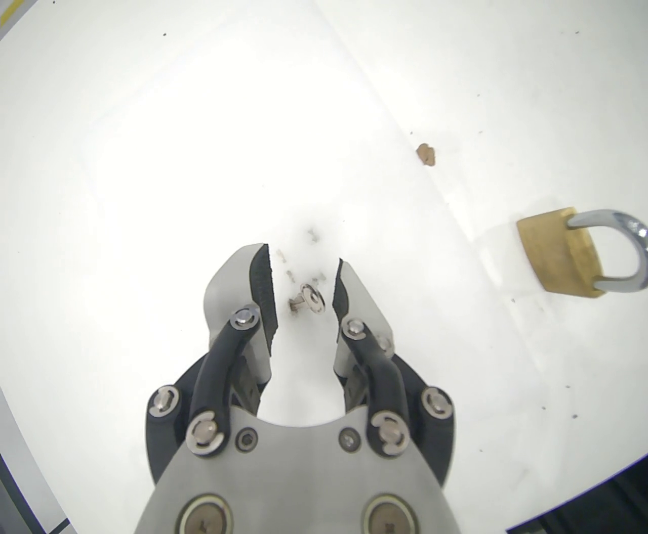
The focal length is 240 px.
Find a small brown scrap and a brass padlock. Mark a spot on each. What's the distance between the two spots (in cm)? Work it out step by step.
Small brown scrap: at (424, 154), depth ≈ 14.2 cm
Brass padlock: at (561, 253), depth ≈ 11.1 cm
Difference in the image plane ≈ 8.2 cm
Depth difference = 14.2 - 11.1 = 3.1 cm
Total distance = sqrt(difference in the image plane^2 + depth difference^2) = sqrt(8.2^2 + 3.1^2) = 8.8 cm
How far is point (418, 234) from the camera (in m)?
0.143
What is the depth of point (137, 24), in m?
0.167
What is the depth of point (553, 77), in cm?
13.0
